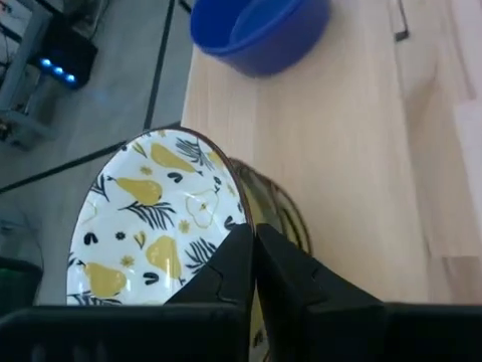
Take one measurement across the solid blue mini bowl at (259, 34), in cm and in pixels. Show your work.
True size ≈ 10.4 cm
Opposite edges: (193, 38), (318, 38)
Size in pixels = 318 - 193 = 125 px
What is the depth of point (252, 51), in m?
0.247
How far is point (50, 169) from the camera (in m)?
3.103
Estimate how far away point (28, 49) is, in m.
3.386
